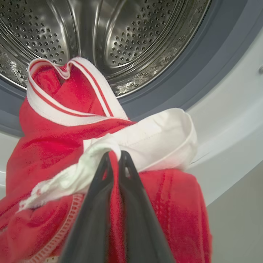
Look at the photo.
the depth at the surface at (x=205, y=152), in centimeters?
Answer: 24.8cm
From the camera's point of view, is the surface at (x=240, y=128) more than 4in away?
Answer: Yes
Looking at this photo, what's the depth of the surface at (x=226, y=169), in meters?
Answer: 0.258m
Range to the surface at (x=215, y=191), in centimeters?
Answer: 27.8cm
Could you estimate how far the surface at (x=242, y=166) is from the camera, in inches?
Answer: 10.0in
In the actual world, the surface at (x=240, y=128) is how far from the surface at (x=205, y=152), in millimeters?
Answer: 50mm
